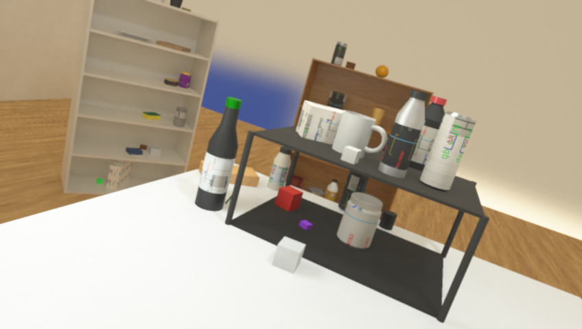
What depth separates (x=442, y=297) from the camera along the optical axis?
0.737m

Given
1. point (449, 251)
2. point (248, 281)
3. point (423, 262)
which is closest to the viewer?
point (248, 281)

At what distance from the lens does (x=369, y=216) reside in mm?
802

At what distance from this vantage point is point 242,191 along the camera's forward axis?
3.205ft

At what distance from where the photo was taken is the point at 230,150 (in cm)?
78.8

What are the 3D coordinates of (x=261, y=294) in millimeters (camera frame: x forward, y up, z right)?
(586, -191, -44)

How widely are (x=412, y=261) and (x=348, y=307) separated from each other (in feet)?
0.922

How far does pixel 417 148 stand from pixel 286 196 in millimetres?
308

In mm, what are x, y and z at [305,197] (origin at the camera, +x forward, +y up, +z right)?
(1064, -89, 38)

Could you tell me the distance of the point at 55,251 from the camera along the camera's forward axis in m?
0.550

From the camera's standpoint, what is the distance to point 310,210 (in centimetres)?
97.0

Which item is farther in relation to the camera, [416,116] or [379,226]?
[379,226]

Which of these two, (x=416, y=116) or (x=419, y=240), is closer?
(x=416, y=116)

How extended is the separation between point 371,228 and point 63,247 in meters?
0.547

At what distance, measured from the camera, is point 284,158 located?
3.392 ft

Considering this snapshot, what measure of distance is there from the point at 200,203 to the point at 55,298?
36.9 cm

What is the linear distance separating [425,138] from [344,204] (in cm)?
30.0

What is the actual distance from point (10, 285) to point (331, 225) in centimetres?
61.3

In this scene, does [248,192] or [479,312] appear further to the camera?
[248,192]

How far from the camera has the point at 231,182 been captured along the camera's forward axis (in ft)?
3.296

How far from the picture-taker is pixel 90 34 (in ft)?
7.526

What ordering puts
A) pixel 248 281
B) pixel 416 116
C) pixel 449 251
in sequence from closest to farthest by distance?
pixel 248 281 < pixel 416 116 < pixel 449 251

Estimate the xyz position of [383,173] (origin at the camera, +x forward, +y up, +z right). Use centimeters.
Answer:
(70.4, -1.6, 16.4)
